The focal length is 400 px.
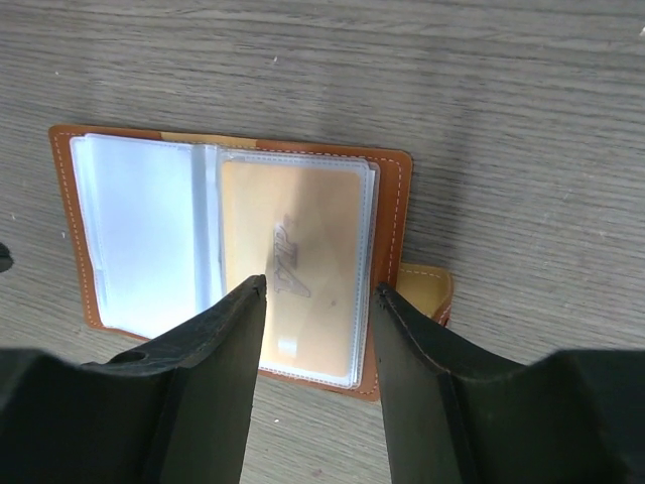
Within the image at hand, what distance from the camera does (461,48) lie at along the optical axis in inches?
4.84

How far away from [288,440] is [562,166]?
168 millimetres

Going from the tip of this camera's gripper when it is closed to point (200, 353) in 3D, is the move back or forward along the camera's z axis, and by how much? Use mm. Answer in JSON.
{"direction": "back", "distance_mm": 70}

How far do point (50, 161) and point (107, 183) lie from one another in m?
0.043

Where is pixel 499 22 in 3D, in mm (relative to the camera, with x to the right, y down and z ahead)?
(53, -66, 118)

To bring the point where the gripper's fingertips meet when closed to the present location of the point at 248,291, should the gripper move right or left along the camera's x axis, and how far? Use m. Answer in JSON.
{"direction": "left", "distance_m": 0.022}

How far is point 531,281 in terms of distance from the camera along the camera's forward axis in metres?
0.136

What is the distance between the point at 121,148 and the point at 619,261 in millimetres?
190

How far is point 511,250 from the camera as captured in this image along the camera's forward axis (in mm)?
135

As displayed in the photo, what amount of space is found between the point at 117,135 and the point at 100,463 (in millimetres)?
153

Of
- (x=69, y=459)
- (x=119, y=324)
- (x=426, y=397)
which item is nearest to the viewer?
(x=69, y=459)

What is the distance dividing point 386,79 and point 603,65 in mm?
63

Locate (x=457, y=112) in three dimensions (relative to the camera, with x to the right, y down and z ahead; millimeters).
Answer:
(43, -42, 128)

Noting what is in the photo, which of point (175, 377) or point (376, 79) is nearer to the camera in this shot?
point (175, 377)

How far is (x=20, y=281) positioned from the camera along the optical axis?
222mm

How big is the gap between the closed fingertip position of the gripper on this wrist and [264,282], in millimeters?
20

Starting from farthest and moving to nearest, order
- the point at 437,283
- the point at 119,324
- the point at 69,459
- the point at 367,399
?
the point at 119,324, the point at 367,399, the point at 437,283, the point at 69,459

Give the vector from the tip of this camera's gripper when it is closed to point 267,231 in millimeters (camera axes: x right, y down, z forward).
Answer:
(-19, -22, 4)

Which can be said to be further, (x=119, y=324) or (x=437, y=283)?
(x=119, y=324)

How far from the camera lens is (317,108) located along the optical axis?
14.2 cm

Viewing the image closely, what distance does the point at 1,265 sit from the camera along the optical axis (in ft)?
0.500

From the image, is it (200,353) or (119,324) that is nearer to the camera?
(200,353)

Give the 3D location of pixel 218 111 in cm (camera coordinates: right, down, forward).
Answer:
(-4.2, -5.1, 15.5)

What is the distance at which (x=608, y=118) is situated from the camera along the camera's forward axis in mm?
116

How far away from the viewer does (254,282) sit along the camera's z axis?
13.9 centimetres

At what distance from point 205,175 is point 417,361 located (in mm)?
114

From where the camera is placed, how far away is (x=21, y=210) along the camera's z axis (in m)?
0.205
